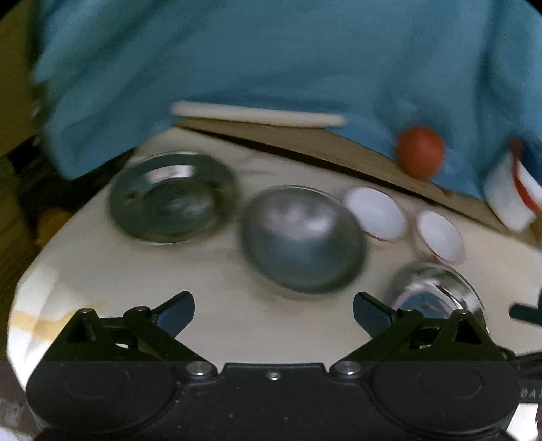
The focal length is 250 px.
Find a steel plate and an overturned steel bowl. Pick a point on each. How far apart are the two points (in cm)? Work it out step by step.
Steel plate: pixel (173, 197), depth ≈ 26.9 cm
Overturned steel bowl: pixel (303, 239), depth ≈ 24.9 cm
Offset in the image plane ≈ 15.0 cm
Depth offset = 26.9 − 24.9 = 2.0 cm
Total distance = √(offset in the image plane² + depth offset²) = √(15.0² + 2.0²) = 15.1 cm
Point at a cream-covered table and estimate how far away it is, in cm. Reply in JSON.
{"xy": [217, 288], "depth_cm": 21.3}
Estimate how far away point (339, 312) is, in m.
0.22
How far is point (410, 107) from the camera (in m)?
0.28
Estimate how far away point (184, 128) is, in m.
0.30
